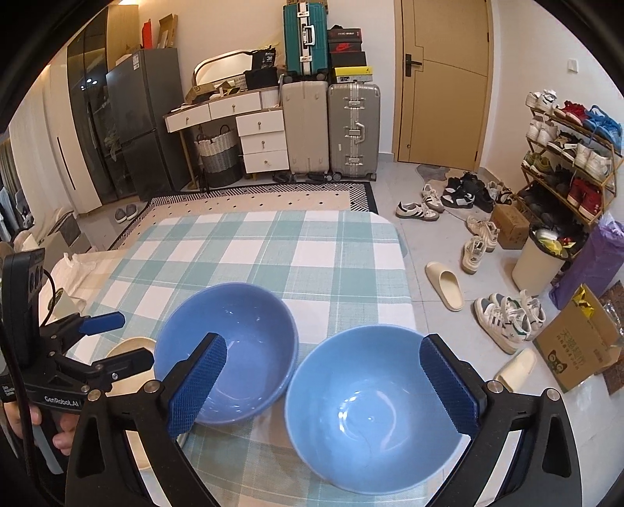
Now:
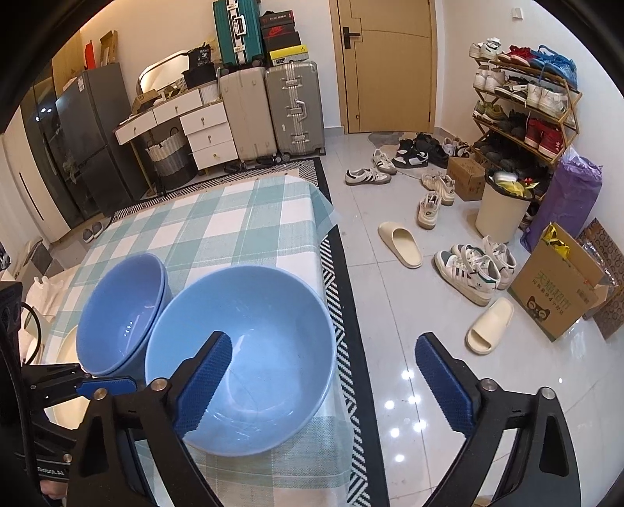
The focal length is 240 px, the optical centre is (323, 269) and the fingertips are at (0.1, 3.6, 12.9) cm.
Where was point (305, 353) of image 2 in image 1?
[421, 406]
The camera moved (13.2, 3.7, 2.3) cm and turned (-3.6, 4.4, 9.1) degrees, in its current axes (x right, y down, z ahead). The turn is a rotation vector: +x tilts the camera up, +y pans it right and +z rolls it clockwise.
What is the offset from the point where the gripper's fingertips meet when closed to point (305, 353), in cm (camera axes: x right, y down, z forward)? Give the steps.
Match in image 1: (421, 406)
Lens distortion: too large to triangulate
Depth: about 21.4 cm
Right of the camera: about -1.6 cm
Down from the camera: about 7.8 cm
From the fingertips = (right, down, depth) - fingertips = (-1.6, 7.8, 21.4) - (0.1, 3.6, 12.9) = (-1.7, 4.2, 8.5) cm
If I closed now, would that point be between the fingertips? no
